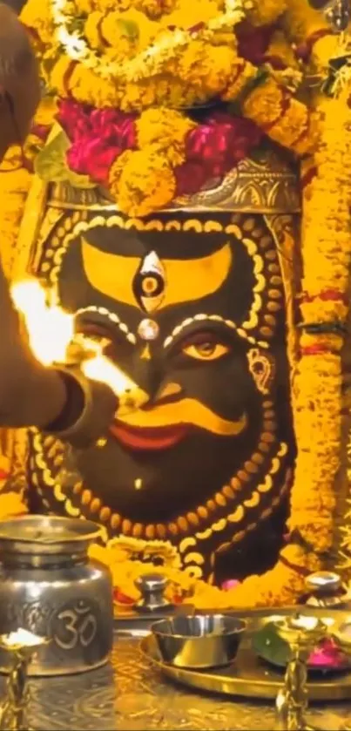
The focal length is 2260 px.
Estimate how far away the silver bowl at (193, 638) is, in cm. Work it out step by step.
Opposite edges: (152, 631), (244, 631)
Real size: about 9.3 cm
Size in pixels = 244 - 152 = 92 px
Depth = focal length * real size / size in pixels = 2260 * 9.3 / 92 = 228.5 cm
